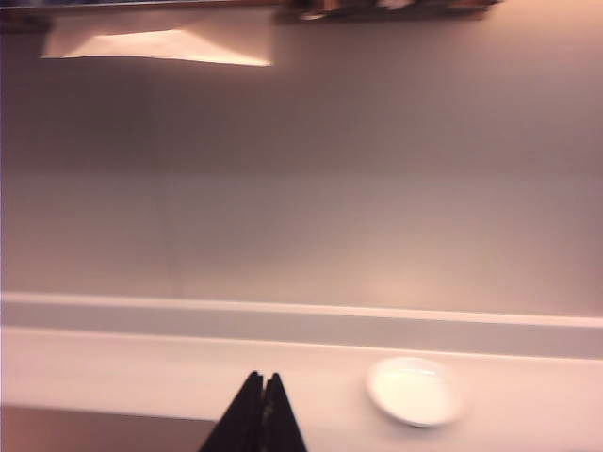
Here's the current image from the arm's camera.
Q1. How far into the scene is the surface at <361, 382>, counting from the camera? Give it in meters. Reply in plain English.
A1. The depth of the surface at <361, 382> is 0.514 meters.

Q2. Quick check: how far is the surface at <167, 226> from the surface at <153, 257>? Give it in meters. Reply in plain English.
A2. The distance of the surface at <167, 226> from the surface at <153, 257> is about 0.053 meters.

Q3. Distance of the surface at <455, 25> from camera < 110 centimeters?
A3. yes

